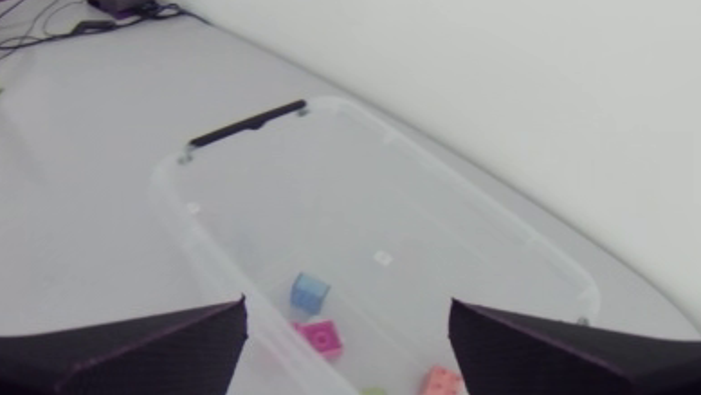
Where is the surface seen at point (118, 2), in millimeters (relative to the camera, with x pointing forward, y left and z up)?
(799, 564, 475)

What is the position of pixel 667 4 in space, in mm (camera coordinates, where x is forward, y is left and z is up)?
(354, -394, 243)

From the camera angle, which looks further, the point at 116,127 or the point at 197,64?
the point at 197,64

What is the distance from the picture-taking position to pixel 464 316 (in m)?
0.098

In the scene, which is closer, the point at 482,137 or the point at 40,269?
the point at 40,269

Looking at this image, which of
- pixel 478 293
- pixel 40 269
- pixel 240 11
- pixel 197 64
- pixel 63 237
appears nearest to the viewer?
pixel 478 293

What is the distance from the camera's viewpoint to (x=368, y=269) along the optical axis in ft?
1.313

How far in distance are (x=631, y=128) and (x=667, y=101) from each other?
6.9cm

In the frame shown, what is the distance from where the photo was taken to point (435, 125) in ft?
2.188

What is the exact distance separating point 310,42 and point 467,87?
1.029 feet

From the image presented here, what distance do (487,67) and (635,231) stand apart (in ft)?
1.127

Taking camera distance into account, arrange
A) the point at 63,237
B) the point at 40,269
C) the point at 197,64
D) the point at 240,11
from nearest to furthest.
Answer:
1. the point at 40,269
2. the point at 63,237
3. the point at 197,64
4. the point at 240,11

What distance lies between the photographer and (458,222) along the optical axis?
31.5 cm

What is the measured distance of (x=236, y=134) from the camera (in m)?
0.293

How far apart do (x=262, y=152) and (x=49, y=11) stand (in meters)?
1.066

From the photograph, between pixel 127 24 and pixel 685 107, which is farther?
pixel 127 24

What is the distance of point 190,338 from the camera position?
7.7 centimetres

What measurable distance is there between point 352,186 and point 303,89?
387 mm

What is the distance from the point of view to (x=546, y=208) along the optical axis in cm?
60.8

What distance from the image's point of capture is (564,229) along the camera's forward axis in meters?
0.568

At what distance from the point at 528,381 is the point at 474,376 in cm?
2.5

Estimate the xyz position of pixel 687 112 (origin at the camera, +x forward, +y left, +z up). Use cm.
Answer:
(40.0, -44.6, 11.5)

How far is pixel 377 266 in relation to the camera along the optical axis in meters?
0.388
